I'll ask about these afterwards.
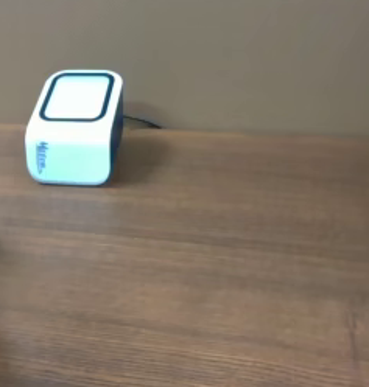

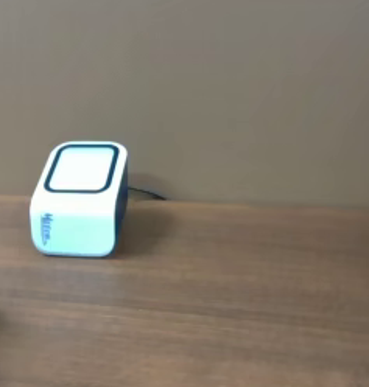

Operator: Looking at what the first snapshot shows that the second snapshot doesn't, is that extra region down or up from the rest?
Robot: down
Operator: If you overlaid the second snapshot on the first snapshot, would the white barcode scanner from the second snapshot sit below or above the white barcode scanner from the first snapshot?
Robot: below
